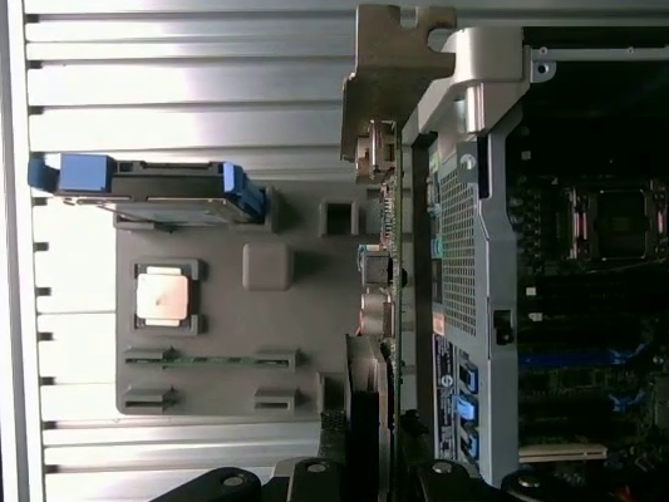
The width across the CPU socket at x=618, y=217 works out to 9 centimetres.
The estimated depth of the CPU socket at x=618, y=217 from the camera is 43 centimetres.
